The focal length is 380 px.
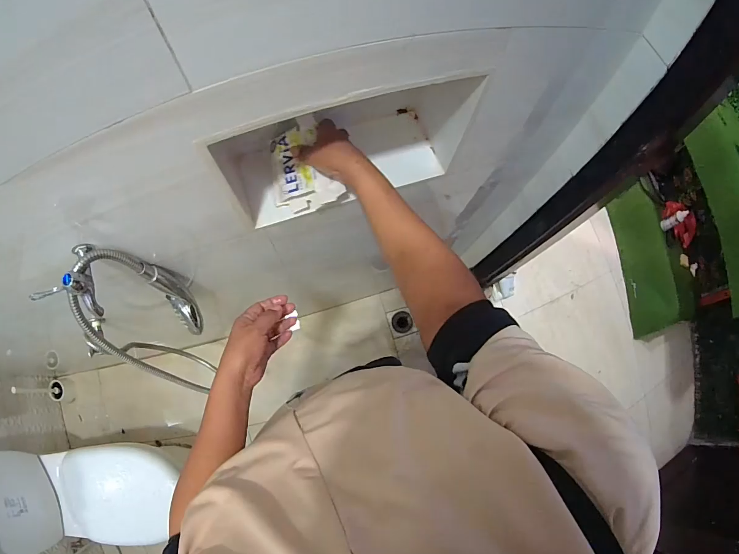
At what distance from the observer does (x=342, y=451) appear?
261 mm

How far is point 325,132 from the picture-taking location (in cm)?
49.8

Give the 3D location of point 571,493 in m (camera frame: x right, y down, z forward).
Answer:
(0.113, 0.112, 0.154)

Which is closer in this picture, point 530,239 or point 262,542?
point 262,542

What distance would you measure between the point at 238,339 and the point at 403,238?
22.1cm

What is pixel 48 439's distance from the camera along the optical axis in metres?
1.115

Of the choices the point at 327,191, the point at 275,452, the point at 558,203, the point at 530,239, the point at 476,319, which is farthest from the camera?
the point at 530,239

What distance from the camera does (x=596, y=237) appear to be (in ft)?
5.118

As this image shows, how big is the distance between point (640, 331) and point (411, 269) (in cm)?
171.8

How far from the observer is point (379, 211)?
41.7 cm

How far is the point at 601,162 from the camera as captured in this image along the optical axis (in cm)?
53.4

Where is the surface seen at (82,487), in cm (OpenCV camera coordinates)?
(-87.7, 71.6, 81.2)

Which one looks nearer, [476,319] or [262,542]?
[262,542]

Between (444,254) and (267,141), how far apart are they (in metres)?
0.308

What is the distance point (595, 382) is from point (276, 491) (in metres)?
0.243

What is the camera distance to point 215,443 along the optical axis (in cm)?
38.4

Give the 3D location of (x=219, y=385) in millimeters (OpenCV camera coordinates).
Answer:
(-169, 128, 400)

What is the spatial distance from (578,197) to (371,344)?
39.47 inches

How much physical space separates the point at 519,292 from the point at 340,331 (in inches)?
29.15

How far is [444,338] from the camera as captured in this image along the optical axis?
395 mm

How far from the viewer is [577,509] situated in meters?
0.145

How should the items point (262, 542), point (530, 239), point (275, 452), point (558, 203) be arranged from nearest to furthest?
point (262, 542), point (275, 452), point (558, 203), point (530, 239)
